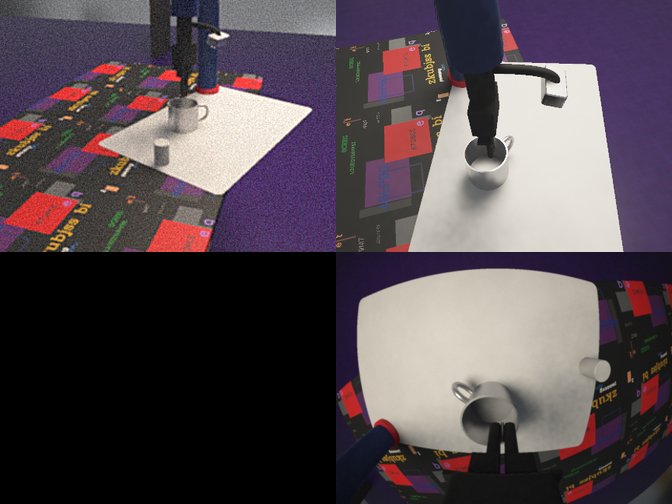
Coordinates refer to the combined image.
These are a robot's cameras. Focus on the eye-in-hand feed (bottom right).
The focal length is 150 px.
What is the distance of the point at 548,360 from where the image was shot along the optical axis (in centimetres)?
27.8

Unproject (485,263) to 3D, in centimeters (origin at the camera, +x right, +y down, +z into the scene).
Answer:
(-12.4, -78.8, 79.2)

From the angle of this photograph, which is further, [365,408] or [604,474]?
[604,474]

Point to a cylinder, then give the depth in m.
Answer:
(594, 368), 0.224 m

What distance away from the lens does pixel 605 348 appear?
10.89 inches

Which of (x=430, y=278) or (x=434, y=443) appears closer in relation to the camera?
(x=430, y=278)

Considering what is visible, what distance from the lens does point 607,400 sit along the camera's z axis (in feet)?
1.002

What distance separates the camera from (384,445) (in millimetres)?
246

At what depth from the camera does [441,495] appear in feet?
1.215

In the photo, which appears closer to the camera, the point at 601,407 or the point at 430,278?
the point at 430,278

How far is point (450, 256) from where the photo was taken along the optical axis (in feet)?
2.497

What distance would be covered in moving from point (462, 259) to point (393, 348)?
930 mm

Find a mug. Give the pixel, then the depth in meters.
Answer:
(485, 408), 0.292 meters

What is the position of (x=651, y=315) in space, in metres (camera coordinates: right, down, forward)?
(0.453, -0.192, 0.256)

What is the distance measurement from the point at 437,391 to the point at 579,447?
38.2 cm

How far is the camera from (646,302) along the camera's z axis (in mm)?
248

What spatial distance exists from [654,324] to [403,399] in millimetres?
738

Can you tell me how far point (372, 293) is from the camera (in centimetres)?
76.6

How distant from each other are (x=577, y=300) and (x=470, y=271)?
227mm
